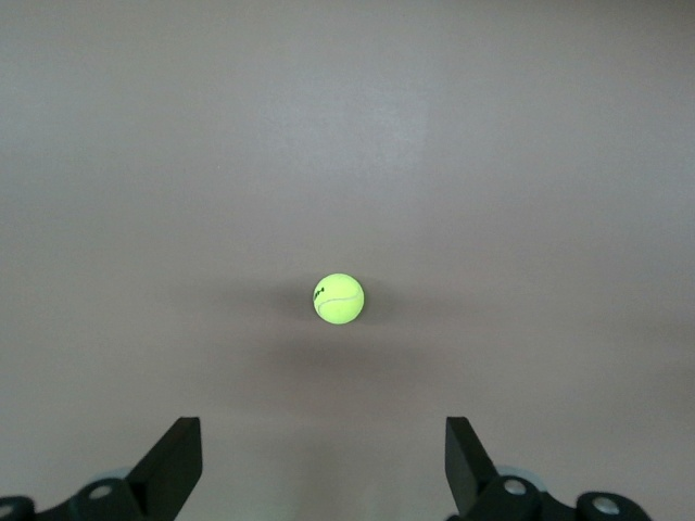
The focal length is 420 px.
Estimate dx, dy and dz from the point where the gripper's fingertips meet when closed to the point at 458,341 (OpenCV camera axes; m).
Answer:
(0.158, 0.042, 0.411)

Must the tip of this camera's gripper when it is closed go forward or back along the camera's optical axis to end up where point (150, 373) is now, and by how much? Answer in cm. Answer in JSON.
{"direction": "forward", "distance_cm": 41.6}

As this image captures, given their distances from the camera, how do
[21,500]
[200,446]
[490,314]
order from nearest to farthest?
[21,500] → [200,446] → [490,314]

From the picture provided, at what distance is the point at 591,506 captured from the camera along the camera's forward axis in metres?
0.10

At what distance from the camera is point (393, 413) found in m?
0.59

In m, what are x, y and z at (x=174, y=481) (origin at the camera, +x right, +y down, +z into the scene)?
(-0.054, 0.067, 0.129)

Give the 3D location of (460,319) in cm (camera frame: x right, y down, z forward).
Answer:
(14.9, 7.4, 57.0)

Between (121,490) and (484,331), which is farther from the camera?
(484,331)

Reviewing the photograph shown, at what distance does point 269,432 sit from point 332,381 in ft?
0.39

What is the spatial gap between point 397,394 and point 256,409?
0.20 metres

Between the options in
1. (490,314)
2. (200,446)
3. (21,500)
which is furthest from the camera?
(490,314)

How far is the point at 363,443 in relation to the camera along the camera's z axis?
604mm

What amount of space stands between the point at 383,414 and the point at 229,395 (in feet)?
0.72

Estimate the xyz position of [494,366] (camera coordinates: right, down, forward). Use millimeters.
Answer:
(199, 140, 581)

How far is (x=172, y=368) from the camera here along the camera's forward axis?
579mm

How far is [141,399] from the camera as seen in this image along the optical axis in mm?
586

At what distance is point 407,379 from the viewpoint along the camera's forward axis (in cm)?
58.5

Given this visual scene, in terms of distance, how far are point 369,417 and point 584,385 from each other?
304 millimetres

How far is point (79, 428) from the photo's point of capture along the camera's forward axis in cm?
59.2

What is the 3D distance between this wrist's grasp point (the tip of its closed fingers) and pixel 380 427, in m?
0.47

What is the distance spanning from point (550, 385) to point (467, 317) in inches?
6.15

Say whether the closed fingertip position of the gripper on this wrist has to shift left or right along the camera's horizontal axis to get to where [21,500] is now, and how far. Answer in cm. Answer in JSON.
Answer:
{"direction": "left", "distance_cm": 7.0}

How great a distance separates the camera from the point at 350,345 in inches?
22.68

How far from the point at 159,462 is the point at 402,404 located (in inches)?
20.05

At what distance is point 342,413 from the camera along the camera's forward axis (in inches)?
23.43

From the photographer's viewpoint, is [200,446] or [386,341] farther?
[386,341]

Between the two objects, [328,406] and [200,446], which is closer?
[200,446]
